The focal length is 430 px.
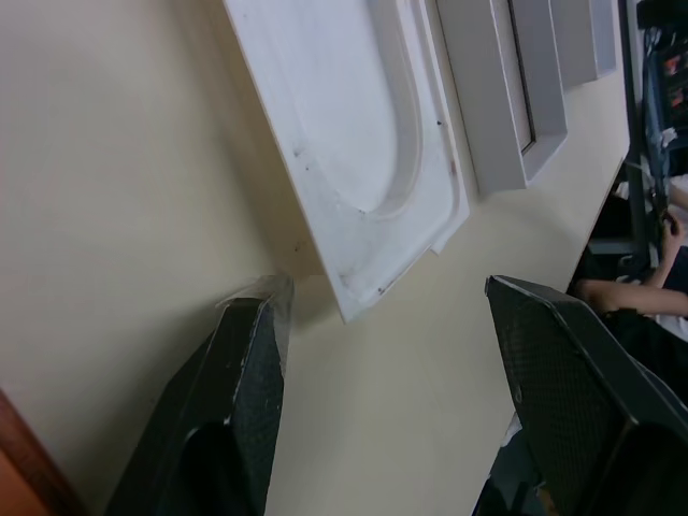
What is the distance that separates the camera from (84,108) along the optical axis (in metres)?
0.074

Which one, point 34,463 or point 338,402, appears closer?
point 34,463

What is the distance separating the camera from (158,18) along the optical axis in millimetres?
82

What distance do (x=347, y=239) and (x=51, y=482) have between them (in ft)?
0.241

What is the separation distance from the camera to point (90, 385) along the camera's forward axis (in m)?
0.074

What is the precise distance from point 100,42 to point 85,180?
0.083ft

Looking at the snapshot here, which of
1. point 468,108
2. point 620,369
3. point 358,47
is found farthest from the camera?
point 468,108

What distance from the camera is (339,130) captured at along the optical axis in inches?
4.66

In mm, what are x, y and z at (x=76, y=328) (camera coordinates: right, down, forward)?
(-46, 12, 73)

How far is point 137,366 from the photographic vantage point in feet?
0.262

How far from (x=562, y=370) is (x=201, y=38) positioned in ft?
0.311

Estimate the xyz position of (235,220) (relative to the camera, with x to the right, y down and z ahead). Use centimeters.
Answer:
(-2.4, -0.9, 9.5)

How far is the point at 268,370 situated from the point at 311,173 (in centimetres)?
4.5

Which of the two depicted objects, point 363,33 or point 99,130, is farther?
point 363,33

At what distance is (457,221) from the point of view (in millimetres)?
156

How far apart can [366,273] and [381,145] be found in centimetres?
4.7

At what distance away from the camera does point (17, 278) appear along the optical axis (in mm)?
67

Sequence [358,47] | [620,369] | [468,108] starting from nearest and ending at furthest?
[620,369]
[358,47]
[468,108]

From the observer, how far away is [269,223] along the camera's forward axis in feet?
0.332

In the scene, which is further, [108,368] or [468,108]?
[468,108]

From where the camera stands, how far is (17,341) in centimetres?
6.7

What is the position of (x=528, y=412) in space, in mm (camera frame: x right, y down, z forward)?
(36, 30, 81)
